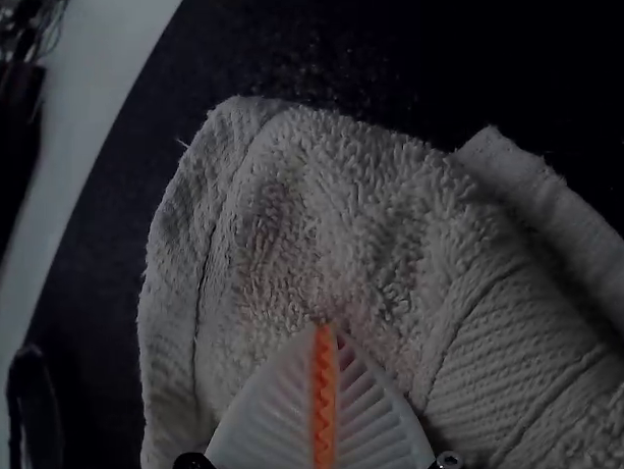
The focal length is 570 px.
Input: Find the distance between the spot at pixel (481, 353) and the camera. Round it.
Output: about 11 cm
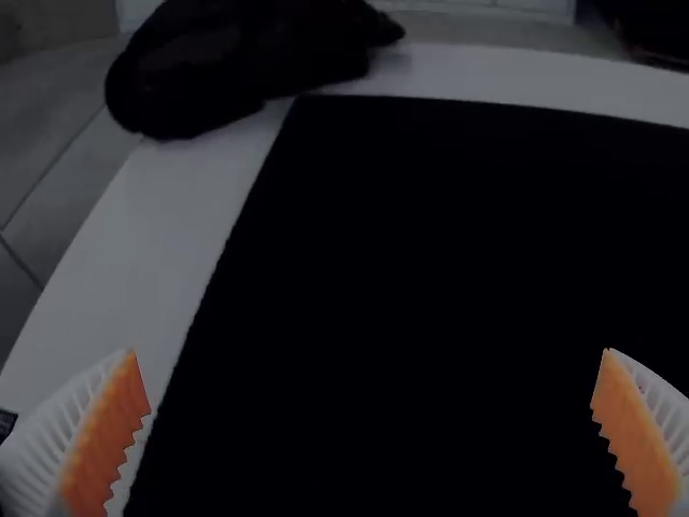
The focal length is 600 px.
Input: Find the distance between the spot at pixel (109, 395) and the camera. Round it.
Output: about 10 cm
